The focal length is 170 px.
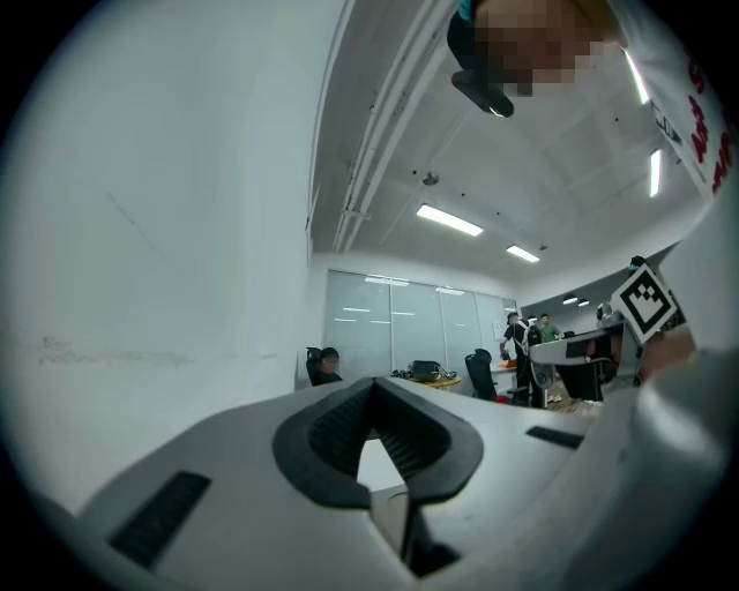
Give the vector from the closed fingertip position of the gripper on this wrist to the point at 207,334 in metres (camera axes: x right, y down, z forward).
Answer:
(-0.257, 0.005, 0.100)

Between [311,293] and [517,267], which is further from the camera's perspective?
[517,267]

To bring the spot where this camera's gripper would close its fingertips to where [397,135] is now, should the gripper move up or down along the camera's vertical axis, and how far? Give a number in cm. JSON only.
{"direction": "up", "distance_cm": 136.9}

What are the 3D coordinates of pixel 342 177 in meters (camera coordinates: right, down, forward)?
(-0.389, -1.760, 2.258)

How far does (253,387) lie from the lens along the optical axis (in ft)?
1.385

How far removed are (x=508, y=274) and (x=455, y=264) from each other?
2337 mm

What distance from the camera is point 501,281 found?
13.474ft

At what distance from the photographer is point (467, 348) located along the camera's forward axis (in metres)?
2.999

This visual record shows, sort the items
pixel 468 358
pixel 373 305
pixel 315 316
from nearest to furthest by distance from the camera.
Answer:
pixel 468 358 < pixel 315 316 < pixel 373 305

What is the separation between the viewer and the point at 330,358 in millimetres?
1778

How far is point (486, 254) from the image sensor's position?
4022 mm

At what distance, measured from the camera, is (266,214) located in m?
0.412

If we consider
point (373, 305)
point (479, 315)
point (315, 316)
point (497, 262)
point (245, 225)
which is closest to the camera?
point (245, 225)

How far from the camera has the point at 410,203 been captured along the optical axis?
2.738 meters

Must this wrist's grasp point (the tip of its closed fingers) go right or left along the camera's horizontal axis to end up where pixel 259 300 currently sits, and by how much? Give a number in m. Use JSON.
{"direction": "left", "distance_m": 0.333}

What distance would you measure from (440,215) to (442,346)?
6.954ft

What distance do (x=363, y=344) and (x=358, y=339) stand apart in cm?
9.5

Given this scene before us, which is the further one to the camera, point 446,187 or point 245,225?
point 446,187

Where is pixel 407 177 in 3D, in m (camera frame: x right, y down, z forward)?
(0.589, -1.851, 2.360)

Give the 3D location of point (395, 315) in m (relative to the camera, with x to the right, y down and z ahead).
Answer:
(0.425, 0.305, 2.756)

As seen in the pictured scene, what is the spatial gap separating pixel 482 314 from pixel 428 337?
1595mm

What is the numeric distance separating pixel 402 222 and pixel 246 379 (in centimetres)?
330.3

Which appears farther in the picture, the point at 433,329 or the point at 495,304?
the point at 495,304

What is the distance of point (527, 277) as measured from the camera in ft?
13.290

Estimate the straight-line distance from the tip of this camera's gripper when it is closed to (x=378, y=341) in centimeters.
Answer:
250.5

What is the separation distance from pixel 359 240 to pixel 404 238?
933mm

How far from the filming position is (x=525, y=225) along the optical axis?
3101 millimetres
